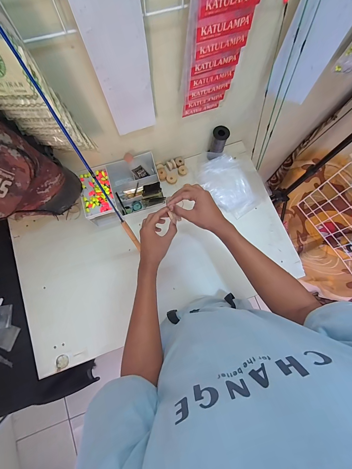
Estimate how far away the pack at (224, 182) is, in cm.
71.5
